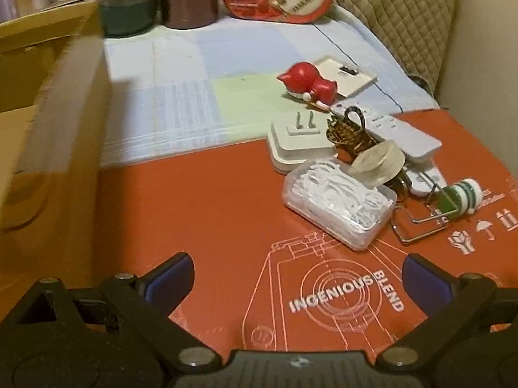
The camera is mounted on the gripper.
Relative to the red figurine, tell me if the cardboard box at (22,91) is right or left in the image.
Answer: Left.
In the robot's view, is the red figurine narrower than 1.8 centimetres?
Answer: No.
